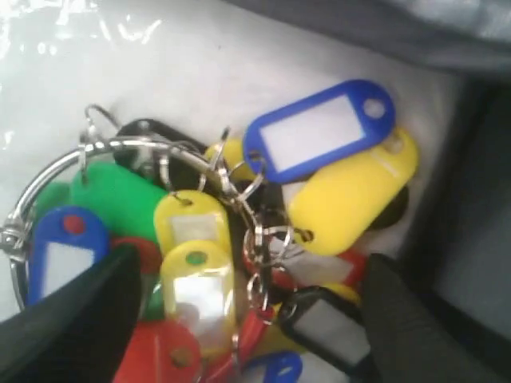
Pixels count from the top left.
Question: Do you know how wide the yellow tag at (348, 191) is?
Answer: 20 millimetres.

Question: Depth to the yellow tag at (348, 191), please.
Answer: 110 millimetres.

